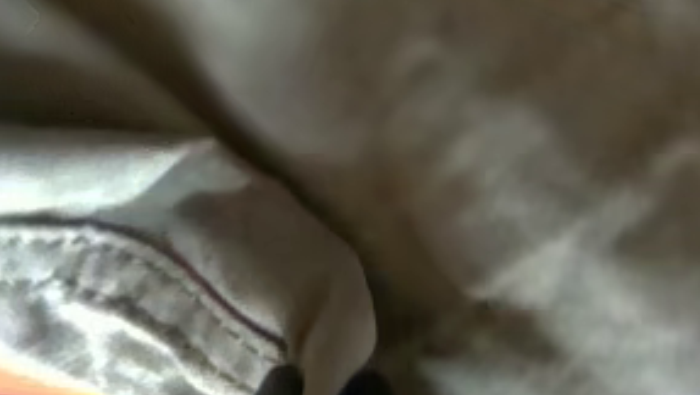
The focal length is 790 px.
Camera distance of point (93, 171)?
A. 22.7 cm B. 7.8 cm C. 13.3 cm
C

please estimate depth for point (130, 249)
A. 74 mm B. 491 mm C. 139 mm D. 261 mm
C

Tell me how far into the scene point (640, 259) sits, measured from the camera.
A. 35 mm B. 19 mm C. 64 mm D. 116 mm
D

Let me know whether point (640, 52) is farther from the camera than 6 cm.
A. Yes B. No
A

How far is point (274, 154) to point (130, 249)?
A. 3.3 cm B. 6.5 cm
A

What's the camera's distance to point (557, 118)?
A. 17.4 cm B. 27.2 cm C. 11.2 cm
C

